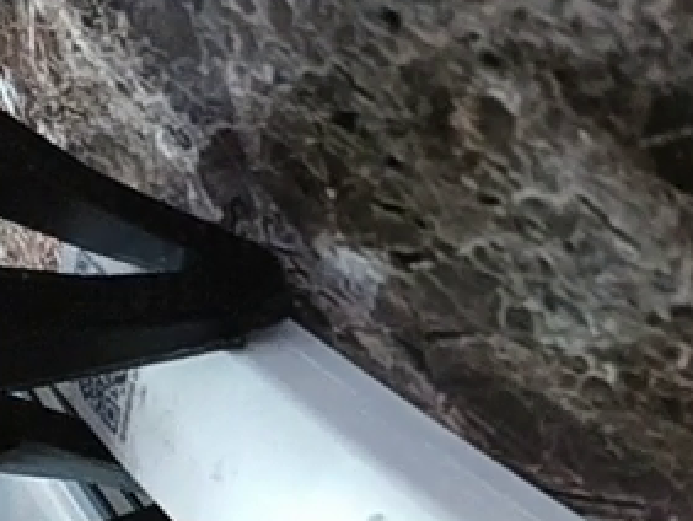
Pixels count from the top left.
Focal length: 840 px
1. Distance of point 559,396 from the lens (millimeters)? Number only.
99
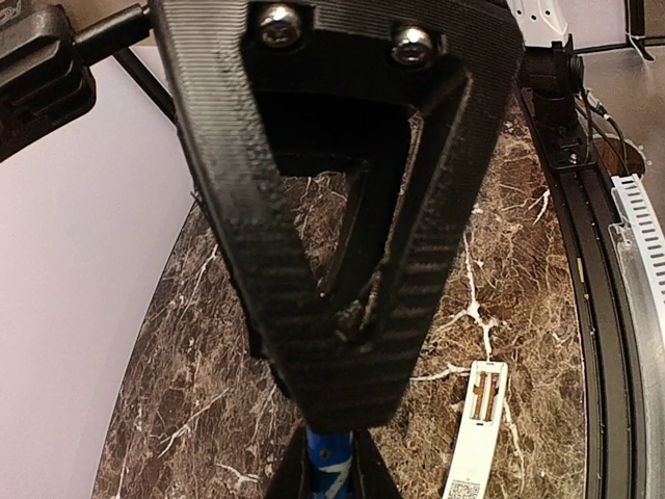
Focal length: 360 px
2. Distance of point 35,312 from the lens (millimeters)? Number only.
471
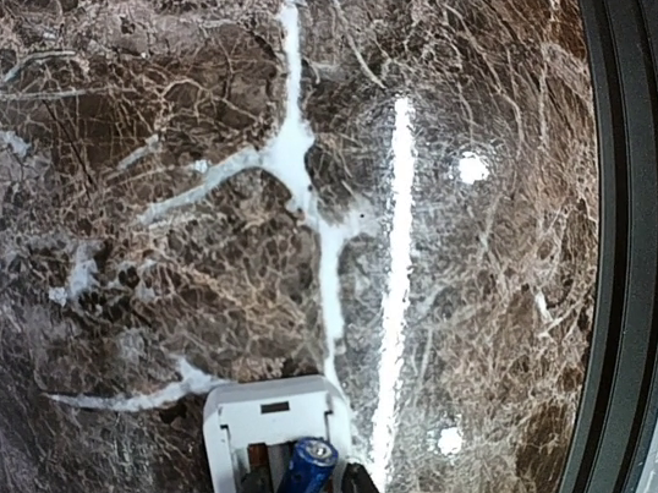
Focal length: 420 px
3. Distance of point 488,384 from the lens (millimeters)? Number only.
123
